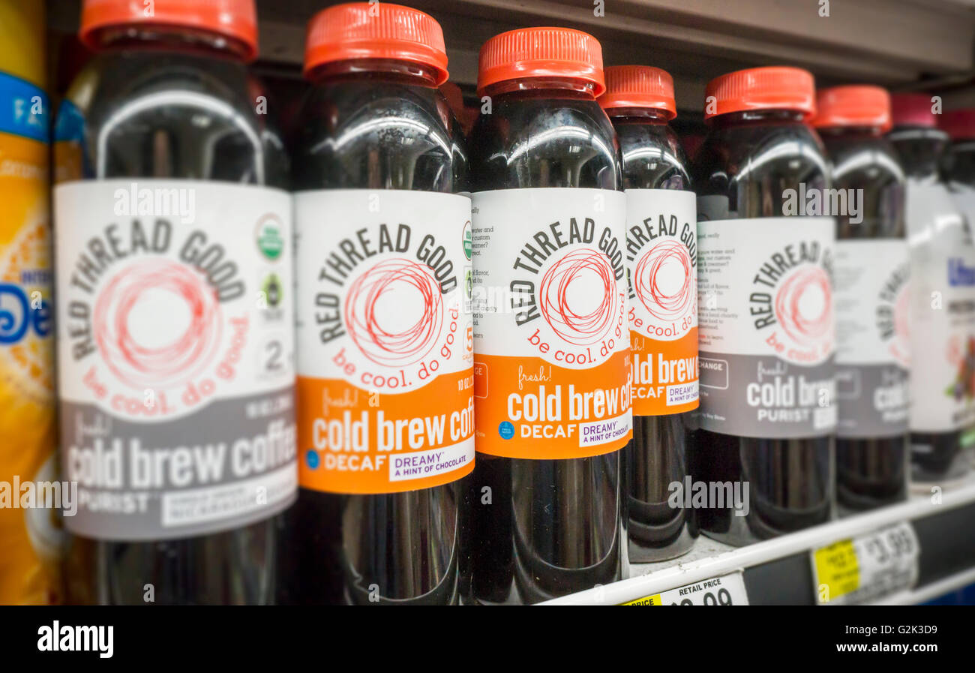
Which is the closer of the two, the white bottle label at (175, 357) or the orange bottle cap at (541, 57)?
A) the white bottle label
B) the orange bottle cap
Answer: A
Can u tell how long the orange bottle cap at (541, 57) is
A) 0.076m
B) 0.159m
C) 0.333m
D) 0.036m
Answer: D
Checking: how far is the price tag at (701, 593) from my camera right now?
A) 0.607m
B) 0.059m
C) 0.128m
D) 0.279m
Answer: D
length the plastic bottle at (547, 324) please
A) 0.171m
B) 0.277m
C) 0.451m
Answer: A
